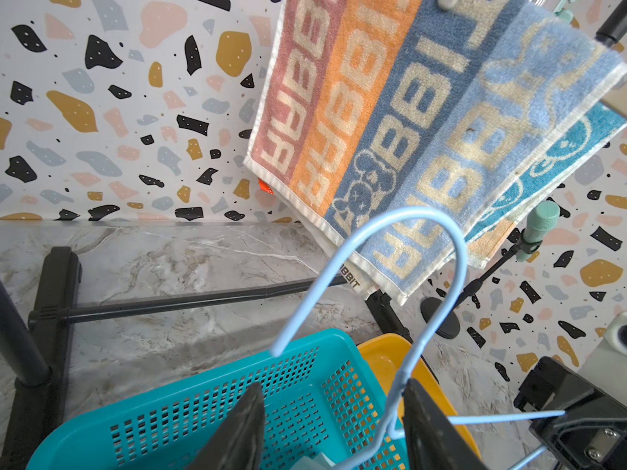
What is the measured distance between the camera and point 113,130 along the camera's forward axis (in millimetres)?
444

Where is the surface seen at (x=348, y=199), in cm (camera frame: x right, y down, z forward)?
(3.7, -3.2, 26.5)

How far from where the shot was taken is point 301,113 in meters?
0.28

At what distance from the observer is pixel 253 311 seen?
19.84 inches

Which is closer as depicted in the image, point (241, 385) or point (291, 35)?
point (291, 35)

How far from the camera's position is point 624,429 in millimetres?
179

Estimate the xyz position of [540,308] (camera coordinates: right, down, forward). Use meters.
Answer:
(0.548, 0.165, 0.589)

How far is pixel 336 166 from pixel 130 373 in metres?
0.38

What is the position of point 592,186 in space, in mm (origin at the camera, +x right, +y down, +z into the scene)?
(576, -95, 504)

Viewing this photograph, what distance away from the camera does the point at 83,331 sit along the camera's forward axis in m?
0.39

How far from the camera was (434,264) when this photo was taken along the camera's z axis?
0.22 metres

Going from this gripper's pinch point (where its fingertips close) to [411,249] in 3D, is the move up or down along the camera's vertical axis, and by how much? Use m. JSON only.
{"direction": "up", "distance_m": 0.041}

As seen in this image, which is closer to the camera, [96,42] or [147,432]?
[147,432]

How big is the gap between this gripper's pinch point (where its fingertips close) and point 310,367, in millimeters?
351

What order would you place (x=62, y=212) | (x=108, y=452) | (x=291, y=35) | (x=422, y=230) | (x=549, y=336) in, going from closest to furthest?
(x=422, y=230) → (x=291, y=35) → (x=108, y=452) → (x=62, y=212) → (x=549, y=336)

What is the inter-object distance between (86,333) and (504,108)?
536mm

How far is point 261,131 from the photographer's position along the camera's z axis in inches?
12.40

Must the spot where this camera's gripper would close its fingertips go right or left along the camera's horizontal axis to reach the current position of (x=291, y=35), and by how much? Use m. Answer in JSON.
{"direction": "left", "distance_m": 0.027}

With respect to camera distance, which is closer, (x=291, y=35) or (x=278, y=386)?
(x=291, y=35)

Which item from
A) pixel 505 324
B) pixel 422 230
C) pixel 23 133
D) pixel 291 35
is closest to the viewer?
pixel 422 230

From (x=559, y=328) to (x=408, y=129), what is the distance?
673 mm

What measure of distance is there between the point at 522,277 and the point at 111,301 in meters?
0.85

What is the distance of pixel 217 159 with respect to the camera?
54.9 centimetres

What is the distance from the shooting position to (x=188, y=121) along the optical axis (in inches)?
18.86

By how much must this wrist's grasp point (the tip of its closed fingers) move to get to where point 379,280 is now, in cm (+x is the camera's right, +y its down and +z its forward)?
(6.1, -1.0, 17.0)

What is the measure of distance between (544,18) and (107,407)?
0.43 metres

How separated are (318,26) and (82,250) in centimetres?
49.9
